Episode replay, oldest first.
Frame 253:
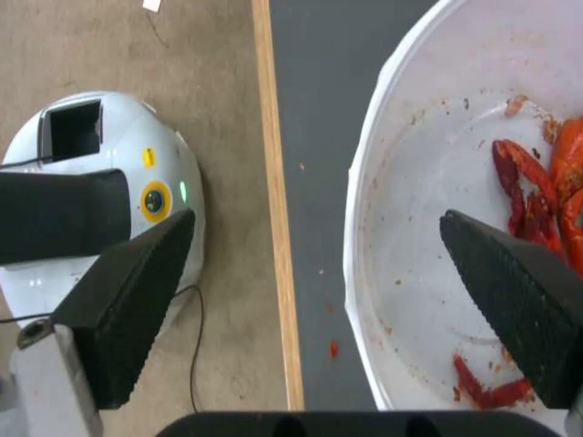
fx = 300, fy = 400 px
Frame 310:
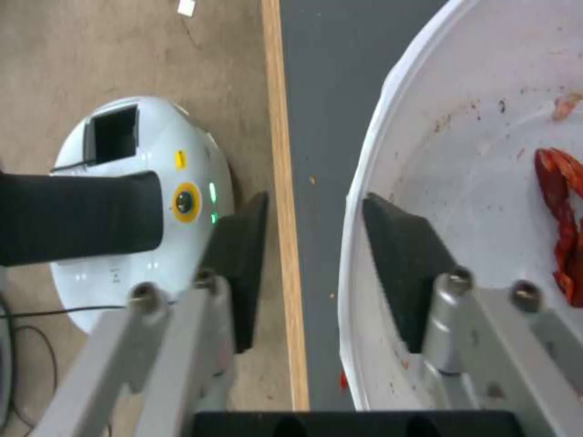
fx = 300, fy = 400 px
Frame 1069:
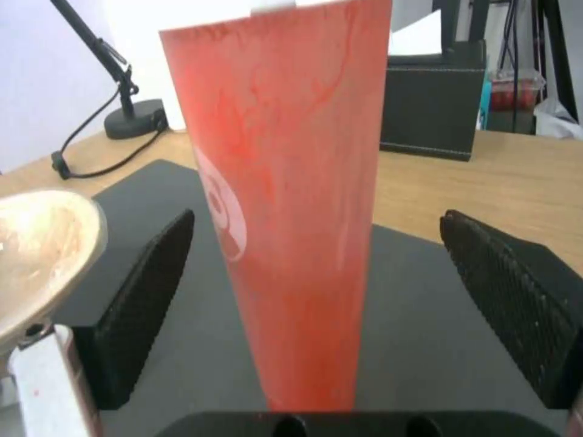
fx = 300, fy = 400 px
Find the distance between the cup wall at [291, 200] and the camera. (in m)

0.091 metres

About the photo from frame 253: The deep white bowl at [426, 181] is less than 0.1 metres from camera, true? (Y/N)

N

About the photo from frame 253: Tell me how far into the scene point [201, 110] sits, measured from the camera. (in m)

1.065 metres

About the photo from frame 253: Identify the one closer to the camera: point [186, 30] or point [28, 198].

Point [28, 198]

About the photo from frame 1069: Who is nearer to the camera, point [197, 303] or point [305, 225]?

Point [305, 225]

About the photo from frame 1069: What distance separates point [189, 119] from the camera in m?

0.093 metres

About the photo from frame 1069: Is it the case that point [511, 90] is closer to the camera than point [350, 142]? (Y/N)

N

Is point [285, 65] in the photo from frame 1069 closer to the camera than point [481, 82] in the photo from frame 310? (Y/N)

Y

